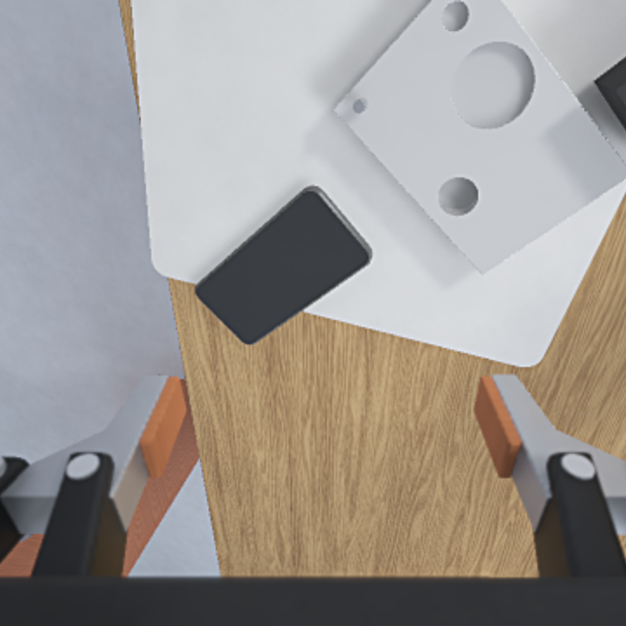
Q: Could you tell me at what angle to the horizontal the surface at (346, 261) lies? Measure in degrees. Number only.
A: 0
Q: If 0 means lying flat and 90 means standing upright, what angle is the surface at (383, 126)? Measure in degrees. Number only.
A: 0
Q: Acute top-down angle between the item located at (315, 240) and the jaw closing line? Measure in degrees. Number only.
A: 42
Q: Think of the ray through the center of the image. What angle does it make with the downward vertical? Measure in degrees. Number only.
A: 35
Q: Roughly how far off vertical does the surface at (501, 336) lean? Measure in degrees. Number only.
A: 90
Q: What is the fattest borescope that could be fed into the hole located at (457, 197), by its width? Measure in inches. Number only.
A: 1
